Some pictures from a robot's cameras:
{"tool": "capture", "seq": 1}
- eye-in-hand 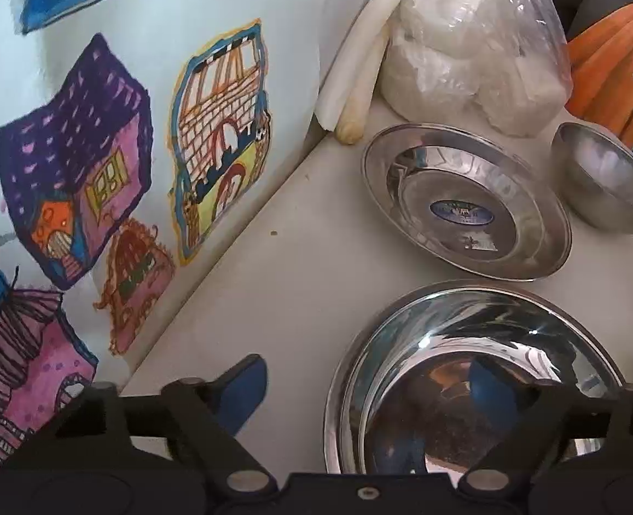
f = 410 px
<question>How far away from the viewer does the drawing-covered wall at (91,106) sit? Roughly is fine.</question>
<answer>Approx. 10 cm.</answer>
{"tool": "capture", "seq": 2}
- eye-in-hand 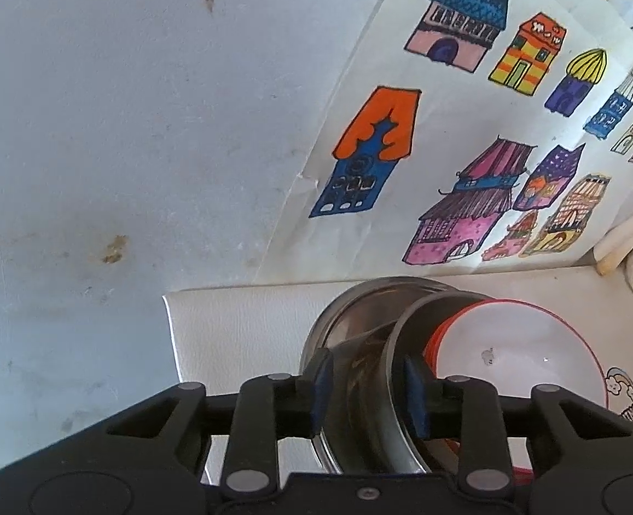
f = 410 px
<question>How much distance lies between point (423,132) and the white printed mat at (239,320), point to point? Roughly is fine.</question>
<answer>Approx. 14 cm.</answer>
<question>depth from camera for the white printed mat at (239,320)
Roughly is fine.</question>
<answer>Approx. 22 cm.</answer>
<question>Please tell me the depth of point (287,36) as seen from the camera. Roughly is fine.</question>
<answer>Approx. 14 cm.</answer>
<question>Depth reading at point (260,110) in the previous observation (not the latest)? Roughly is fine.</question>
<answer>Approx. 20 cm.</answer>
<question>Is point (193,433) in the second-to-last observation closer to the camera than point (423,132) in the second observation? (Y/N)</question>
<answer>Y.</answer>
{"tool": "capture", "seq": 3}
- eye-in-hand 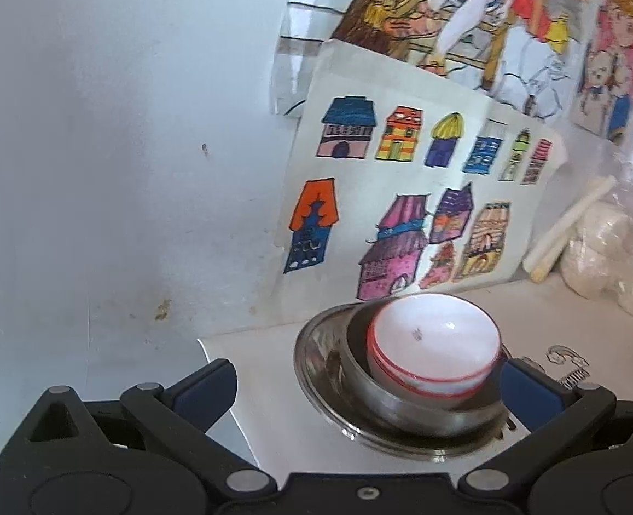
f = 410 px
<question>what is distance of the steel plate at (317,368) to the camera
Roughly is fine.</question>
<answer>Approx. 27 cm.</answer>
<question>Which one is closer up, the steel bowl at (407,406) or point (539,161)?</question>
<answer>The steel bowl at (407,406).</answer>
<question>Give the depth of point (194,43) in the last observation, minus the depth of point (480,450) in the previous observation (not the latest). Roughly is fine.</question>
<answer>15 cm.</answer>
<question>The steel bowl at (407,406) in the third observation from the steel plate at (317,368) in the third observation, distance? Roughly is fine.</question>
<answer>Approx. 7 cm.</answer>
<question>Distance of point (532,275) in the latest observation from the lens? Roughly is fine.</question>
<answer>Approx. 53 cm.</answer>
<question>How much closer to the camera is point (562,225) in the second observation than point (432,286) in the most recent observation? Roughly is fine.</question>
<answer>12 cm.</answer>
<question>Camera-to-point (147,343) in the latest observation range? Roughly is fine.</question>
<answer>Approx. 30 cm.</answer>
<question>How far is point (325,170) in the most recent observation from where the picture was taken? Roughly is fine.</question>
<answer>Approx. 30 cm.</answer>
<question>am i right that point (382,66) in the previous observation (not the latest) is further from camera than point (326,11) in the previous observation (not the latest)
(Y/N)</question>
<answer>Y.</answer>
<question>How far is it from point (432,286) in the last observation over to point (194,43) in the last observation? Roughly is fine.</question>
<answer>Approx. 35 cm.</answer>
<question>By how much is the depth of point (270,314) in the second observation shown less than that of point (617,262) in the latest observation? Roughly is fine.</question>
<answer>26 cm.</answer>
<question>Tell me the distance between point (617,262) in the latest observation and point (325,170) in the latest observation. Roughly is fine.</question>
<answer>Approx. 48 cm.</answer>
